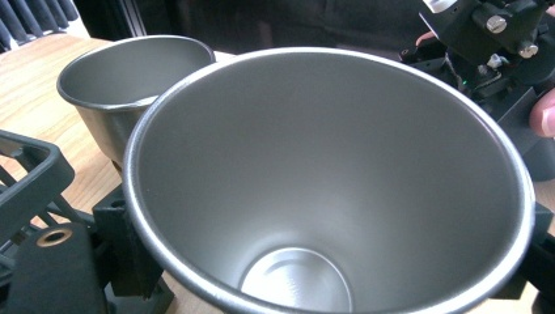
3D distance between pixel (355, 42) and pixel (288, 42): 25.8cm.
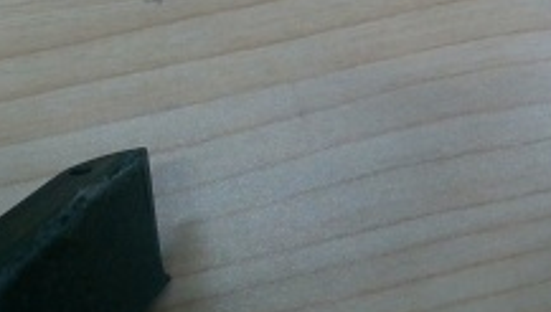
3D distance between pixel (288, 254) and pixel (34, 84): 6.7cm.
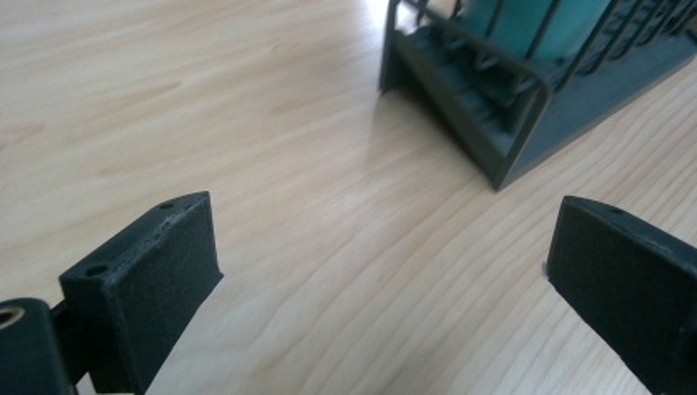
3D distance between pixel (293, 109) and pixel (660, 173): 20.6cm.
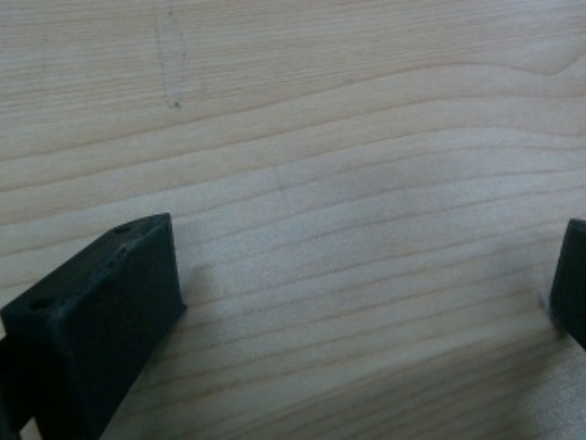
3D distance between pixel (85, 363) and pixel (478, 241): 9.2cm.
